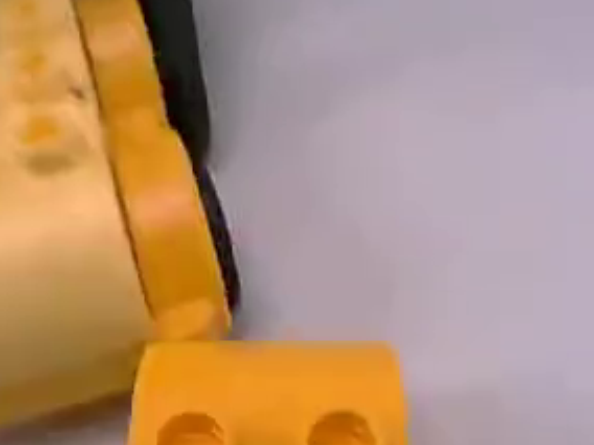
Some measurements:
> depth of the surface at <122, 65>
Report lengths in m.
0.154
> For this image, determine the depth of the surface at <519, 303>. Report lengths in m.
0.146
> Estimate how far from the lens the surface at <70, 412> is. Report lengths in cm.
13.7
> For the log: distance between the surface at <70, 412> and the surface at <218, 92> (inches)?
3.4
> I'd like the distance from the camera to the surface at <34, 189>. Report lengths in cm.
11.8
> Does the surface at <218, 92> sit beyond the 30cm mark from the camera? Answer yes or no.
No.
